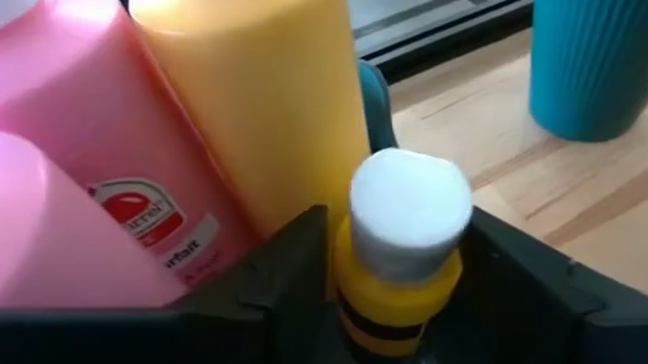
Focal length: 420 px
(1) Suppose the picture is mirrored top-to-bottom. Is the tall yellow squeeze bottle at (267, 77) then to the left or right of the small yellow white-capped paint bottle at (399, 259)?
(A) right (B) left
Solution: (B)
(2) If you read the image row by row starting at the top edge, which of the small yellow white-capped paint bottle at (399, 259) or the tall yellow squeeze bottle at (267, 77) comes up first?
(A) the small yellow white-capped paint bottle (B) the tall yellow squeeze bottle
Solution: (B)
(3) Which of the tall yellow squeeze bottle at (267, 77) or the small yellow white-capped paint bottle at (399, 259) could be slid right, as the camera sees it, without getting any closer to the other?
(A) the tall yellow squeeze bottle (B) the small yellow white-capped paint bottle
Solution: (B)
